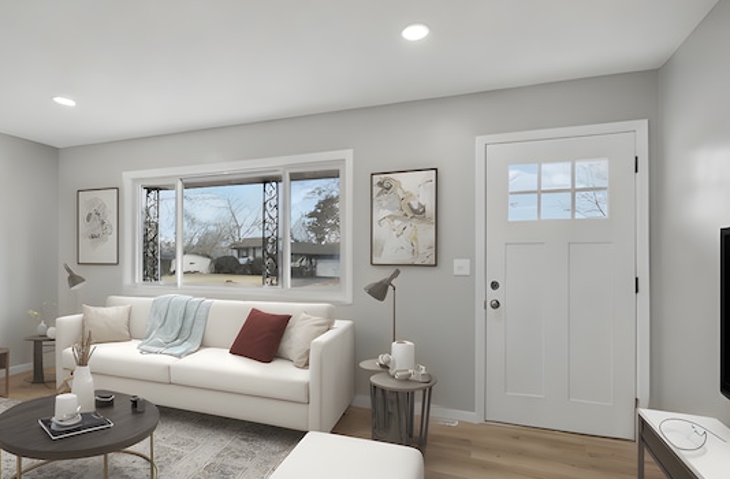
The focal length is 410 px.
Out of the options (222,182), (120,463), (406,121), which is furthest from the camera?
(222,182)

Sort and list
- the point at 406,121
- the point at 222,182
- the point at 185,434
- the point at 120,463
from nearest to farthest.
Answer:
the point at 120,463
the point at 185,434
the point at 406,121
the point at 222,182

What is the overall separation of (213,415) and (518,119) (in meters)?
3.21

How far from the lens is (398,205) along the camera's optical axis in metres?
3.30

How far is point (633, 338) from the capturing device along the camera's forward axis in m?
2.81

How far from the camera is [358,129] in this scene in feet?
11.3

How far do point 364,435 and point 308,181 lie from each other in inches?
86.1

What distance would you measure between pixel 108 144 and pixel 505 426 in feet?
15.5

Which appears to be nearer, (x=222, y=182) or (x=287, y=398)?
(x=287, y=398)

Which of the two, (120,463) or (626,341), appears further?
(626,341)

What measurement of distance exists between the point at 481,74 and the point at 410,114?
0.63m

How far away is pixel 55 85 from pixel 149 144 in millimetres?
1266

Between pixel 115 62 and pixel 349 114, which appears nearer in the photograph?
pixel 115 62

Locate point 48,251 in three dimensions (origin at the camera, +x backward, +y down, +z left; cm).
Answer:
(-439, 13, 358)

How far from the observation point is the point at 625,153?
2867 millimetres

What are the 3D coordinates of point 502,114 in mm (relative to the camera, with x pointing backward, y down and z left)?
(-3128, -926, -1014)

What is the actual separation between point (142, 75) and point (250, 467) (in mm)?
2678

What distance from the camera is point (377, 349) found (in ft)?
10.8

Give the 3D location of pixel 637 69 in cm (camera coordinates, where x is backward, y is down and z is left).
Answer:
(-285, -112, -180)

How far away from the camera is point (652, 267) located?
2787 millimetres

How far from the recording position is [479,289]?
122 inches

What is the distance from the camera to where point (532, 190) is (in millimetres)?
3035

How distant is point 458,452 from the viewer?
2.61 m
